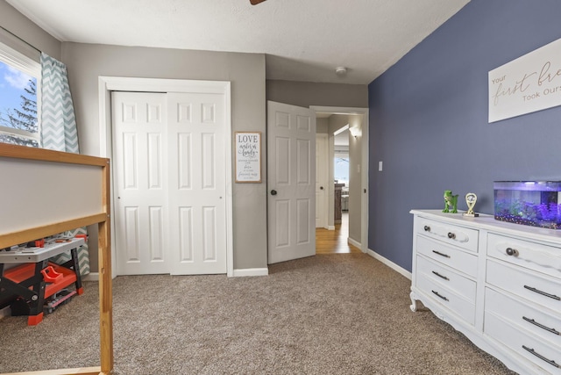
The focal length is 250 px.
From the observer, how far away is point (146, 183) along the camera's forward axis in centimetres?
275

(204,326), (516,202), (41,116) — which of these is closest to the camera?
(516,202)

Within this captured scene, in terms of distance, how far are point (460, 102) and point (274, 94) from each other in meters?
2.18

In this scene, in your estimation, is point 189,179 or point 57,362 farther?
point 189,179

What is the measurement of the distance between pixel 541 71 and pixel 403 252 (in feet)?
6.38

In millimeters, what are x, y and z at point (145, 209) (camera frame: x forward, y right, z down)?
(2762, -1498, 244)

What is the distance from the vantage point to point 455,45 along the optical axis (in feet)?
6.83

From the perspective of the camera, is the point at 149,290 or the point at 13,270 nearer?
the point at 13,270

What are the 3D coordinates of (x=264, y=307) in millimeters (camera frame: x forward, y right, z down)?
(2070, -135, 1002)

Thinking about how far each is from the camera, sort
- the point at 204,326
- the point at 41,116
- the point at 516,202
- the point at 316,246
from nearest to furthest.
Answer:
1. the point at 516,202
2. the point at 204,326
3. the point at 41,116
4. the point at 316,246

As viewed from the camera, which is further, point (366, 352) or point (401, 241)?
point (401, 241)

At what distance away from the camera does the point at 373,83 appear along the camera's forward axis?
11.3ft

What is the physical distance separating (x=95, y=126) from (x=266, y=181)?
1927 mm

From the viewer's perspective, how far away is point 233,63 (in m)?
2.71

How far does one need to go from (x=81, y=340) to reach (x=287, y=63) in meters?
3.16

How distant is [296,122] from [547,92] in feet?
7.61

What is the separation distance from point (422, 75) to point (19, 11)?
11.9 ft

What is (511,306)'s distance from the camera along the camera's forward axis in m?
1.27

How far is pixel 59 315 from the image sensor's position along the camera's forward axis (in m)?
1.94

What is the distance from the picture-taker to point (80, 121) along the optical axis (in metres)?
2.58

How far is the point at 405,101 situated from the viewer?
9.09ft

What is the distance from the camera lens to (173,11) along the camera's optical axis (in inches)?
80.2

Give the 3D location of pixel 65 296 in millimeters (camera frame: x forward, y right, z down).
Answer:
(2121, -1840, 929)
